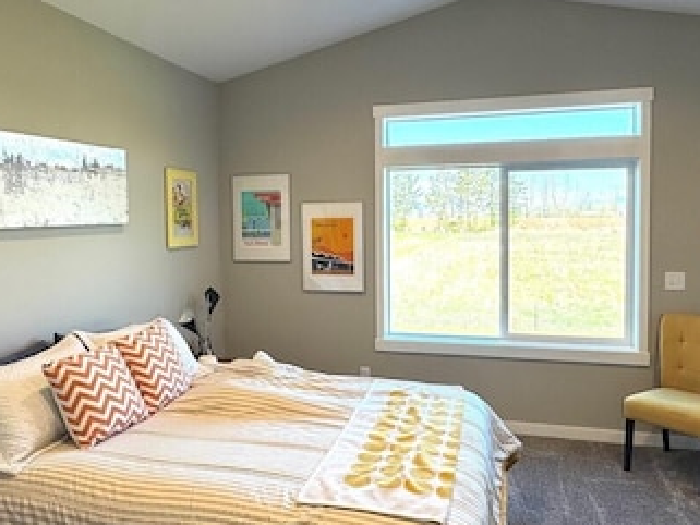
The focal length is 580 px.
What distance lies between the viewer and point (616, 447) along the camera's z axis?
12.7 ft

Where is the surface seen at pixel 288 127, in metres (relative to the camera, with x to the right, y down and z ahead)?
(-0.47, -1.04, 4.37)

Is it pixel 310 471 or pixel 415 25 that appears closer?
pixel 310 471

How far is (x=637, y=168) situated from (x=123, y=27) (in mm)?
3315

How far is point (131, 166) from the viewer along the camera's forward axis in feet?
11.4

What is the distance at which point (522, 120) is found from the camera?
3999 millimetres

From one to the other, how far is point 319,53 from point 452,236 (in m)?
1.69

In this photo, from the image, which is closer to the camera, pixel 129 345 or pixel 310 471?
pixel 310 471

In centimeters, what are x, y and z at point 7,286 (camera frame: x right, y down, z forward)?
(-159, 11, 265)

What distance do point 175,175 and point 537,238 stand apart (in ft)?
8.39

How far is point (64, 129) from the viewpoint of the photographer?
295cm

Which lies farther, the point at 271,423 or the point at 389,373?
the point at 389,373

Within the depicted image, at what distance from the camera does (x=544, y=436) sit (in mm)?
4063

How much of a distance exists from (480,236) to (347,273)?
1013 millimetres

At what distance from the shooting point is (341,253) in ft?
14.3

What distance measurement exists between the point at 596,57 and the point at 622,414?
7.78 ft

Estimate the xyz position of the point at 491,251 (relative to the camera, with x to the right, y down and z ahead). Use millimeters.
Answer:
(1014, -87, 4171)

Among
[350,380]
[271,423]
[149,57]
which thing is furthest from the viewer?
[149,57]

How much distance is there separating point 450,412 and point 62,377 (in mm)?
1622

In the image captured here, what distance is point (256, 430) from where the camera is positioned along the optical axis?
238 centimetres

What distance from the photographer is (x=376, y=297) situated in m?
4.33

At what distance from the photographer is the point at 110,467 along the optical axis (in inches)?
79.0

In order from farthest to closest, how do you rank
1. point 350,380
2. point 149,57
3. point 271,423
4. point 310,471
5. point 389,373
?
point 389,373
point 149,57
point 350,380
point 271,423
point 310,471
